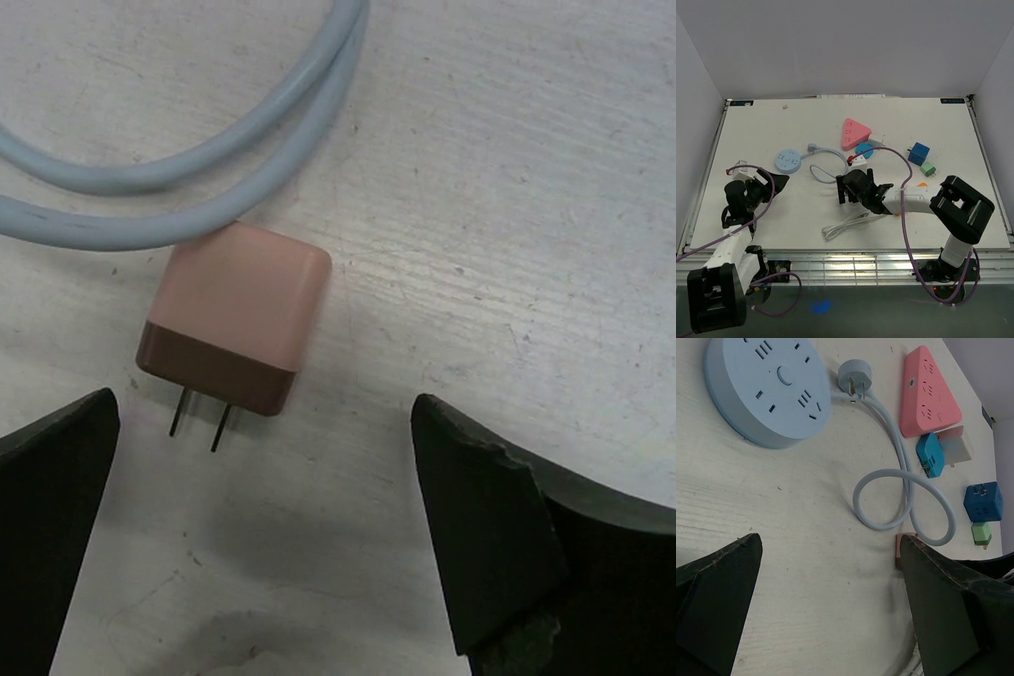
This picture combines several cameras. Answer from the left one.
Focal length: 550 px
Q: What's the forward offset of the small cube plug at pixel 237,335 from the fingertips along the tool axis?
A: 10 mm
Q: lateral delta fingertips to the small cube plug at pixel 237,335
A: left by 6 mm
